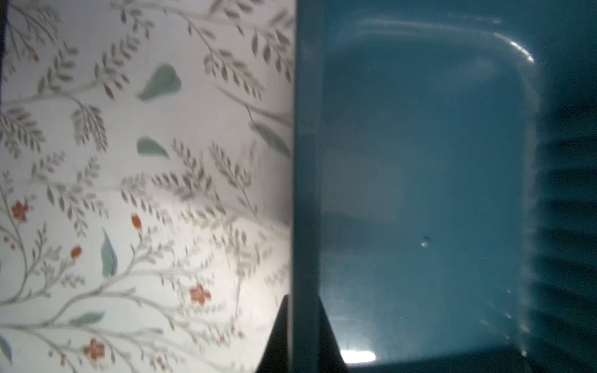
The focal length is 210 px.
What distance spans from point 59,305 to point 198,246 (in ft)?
0.374

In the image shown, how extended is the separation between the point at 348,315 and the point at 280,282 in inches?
1.82

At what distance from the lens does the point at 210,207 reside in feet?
0.459

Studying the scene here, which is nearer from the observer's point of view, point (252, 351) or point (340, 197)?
point (340, 197)

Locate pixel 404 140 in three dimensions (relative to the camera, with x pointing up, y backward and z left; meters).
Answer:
(0.023, -0.114, -0.058)

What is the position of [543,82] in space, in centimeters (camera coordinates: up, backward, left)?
(5.3, -11.4, -13.4)

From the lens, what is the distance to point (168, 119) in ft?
0.449

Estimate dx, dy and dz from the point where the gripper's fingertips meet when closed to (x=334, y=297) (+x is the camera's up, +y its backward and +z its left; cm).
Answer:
(-1.0, -2.7, -2.1)

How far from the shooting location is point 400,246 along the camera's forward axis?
0.390ft

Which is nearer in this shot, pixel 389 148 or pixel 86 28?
pixel 389 148

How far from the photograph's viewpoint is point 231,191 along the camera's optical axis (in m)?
0.138

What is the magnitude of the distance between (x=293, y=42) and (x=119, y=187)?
0.481 ft

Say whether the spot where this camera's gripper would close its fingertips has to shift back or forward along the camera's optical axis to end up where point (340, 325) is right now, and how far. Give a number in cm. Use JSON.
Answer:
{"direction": "forward", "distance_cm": 2.9}

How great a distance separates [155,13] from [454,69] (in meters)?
0.182

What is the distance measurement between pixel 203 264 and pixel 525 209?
0.659ft

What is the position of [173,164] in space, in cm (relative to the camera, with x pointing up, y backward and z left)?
(1.3, -13.9, 8.3)

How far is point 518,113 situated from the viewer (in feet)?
0.382

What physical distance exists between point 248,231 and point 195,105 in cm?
8.5

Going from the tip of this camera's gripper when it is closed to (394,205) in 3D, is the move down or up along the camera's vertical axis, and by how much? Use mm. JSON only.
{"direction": "up", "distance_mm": 40}

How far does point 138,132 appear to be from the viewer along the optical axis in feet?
0.455

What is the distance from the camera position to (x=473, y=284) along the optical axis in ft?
0.398

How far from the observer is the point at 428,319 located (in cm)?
12.3

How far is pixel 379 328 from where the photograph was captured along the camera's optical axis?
4.89 inches

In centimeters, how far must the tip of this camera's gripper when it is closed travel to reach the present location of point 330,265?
3.1

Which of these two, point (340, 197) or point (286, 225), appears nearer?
point (340, 197)
